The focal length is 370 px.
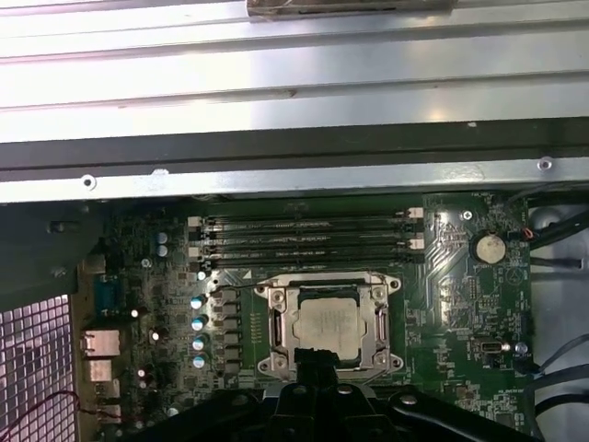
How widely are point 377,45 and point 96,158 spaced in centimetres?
24.5

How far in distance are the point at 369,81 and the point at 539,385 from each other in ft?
0.800

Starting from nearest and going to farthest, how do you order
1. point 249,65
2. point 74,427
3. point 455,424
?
point 455,424
point 74,427
point 249,65

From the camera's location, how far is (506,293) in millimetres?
258

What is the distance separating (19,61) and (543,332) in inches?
18.20

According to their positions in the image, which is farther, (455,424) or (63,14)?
(63,14)

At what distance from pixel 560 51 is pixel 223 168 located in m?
0.307

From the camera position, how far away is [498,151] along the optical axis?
0.109 meters

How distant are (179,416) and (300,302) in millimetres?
161

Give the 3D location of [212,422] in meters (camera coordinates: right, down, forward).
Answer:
(-0.023, 0.054, 0.099)

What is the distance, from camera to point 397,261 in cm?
26.0

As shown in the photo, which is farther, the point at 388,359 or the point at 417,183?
the point at 388,359

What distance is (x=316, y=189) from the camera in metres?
0.111

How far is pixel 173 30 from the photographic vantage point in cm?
28.8

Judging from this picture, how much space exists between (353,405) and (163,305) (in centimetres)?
19.6

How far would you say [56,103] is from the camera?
292 millimetres

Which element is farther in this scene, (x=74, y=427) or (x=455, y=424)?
(x=74, y=427)

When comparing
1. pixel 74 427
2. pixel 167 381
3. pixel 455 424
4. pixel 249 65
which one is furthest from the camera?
pixel 249 65

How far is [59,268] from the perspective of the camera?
0.641 ft

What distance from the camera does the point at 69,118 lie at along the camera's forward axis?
0.292 meters

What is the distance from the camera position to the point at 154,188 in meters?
0.113

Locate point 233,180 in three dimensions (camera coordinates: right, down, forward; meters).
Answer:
(-0.019, -0.014, 0.112)

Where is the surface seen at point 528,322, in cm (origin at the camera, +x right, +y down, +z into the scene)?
(16.5, 6.8, 25.3)
